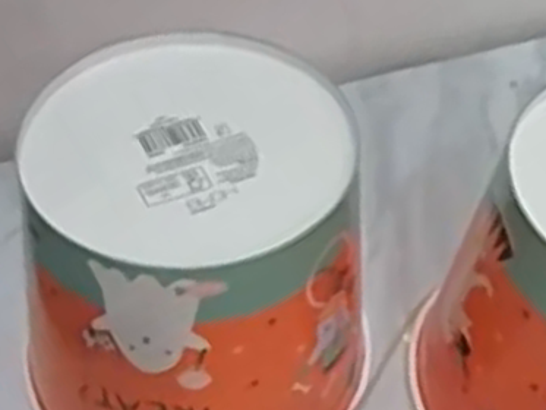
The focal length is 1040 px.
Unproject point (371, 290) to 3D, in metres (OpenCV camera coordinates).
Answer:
(0.048, 0.042, 0.516)

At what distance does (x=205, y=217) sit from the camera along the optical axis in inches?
15.28

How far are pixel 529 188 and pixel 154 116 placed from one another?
0.483ft

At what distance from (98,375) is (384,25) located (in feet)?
0.995

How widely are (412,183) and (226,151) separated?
0.197 metres

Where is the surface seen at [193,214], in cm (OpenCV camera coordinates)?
(-3.0, 0.4, 38.8)

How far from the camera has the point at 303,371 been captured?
1.365 feet

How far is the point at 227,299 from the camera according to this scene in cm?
36.8

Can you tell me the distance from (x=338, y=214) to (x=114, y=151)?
0.093 metres

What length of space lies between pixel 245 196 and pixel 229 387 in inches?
2.93

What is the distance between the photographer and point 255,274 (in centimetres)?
36.6

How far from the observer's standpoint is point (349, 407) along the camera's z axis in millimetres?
468

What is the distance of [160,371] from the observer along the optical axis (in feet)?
1.284

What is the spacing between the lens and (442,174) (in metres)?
0.586

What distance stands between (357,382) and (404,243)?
0.336ft

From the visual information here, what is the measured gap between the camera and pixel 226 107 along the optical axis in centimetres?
42.4

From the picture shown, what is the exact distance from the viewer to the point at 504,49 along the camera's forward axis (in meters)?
0.643

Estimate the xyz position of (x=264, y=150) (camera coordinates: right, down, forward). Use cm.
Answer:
(-0.4, -2.1, 41.0)
